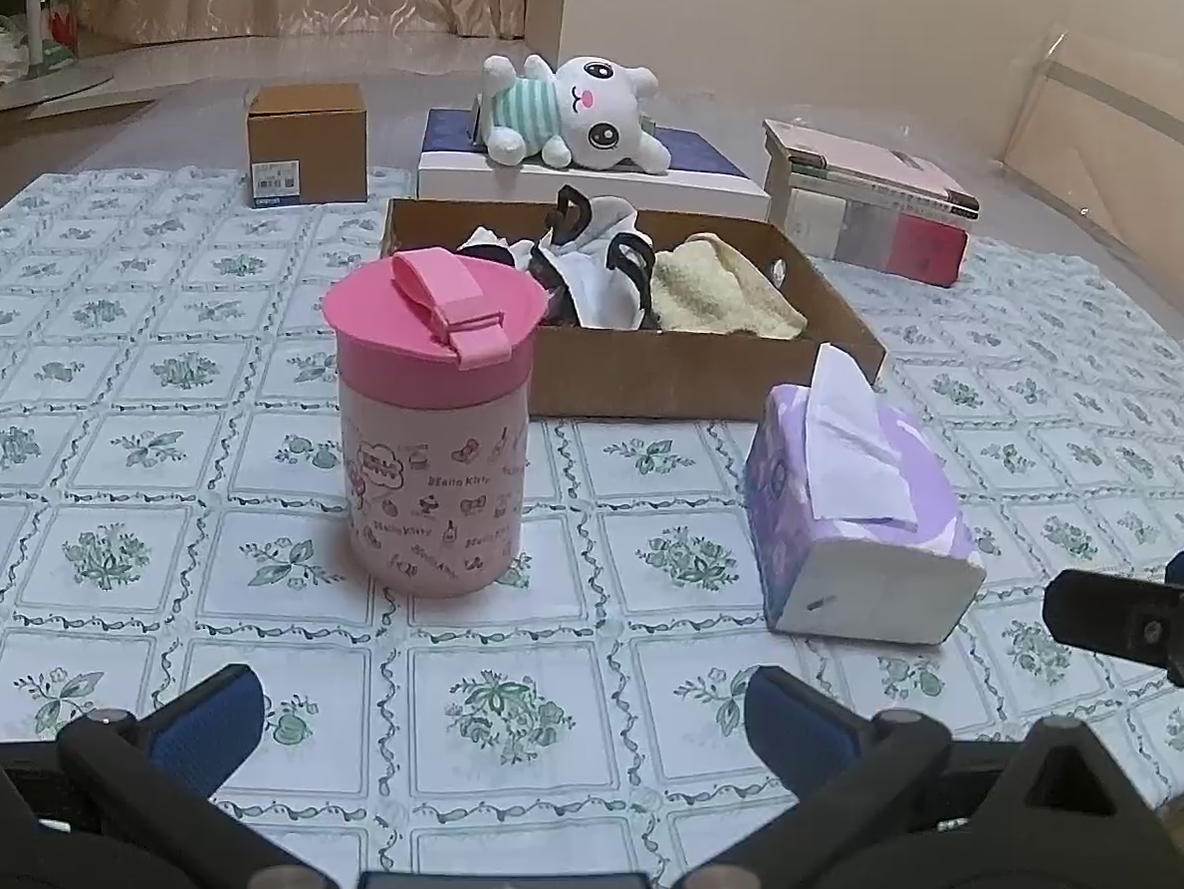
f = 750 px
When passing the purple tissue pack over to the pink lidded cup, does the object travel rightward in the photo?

No

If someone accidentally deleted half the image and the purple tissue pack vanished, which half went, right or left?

Right

